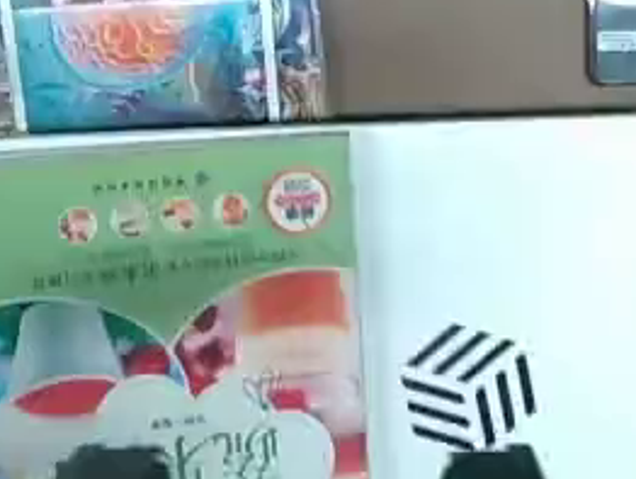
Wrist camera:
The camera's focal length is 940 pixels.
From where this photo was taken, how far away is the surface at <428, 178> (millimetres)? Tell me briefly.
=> Approximately 424 millimeters.
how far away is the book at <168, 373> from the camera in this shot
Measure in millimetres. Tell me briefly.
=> About 421 millimeters from the camera.
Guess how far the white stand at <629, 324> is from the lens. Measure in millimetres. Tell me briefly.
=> Around 434 millimeters.
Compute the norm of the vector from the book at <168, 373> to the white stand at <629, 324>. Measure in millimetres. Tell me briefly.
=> Just about 212 millimeters.
